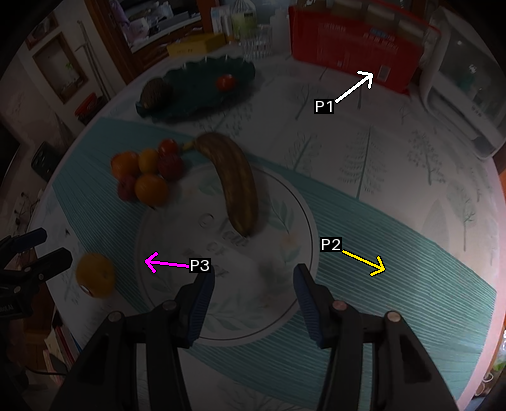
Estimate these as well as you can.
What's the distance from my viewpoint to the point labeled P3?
roughly 191 mm

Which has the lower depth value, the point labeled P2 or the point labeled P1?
the point labeled P2

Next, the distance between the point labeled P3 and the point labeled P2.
roughly 258 mm

